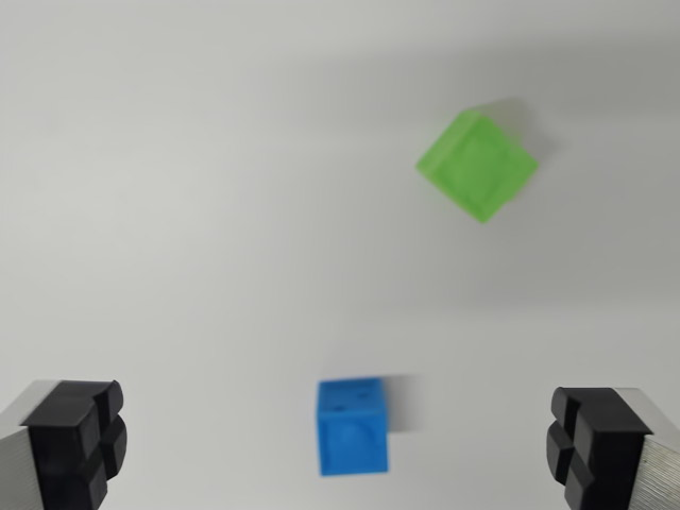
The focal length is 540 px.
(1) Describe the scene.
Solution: Two coloured blocks, one green and one blue, rest apart on a plain pale surface with soft shadows. The green one is turned at an angle near the top right, while the blue one sits nearly straight near the bottom. Black gripper fingers show at the lower left and right edges.
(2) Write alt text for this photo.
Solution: A green cube and a blue cube sit on a plain pale surface between two black gripper fingers.
(3) Checking: how far is the plain white tabletop at (191, 211) from my camera right now, in cm? Number only.
Solution: 41.4
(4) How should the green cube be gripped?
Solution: Turn the gripper to match its flat sides.
